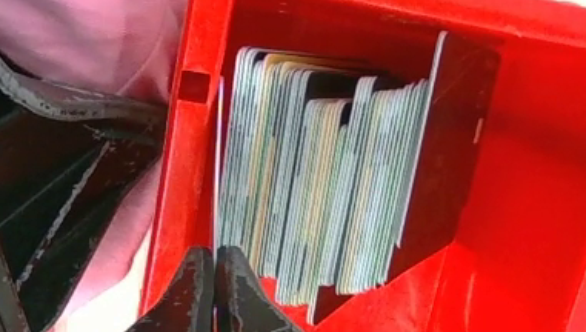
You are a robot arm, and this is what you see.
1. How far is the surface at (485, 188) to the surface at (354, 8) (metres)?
0.095 metres.
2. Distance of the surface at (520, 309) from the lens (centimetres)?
20.5 centimetres.
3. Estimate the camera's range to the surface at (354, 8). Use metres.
0.168 metres.
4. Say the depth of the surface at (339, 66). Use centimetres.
17.8 centimetres.
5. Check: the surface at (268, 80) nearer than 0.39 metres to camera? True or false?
True.
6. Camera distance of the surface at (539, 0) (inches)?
6.5 inches.
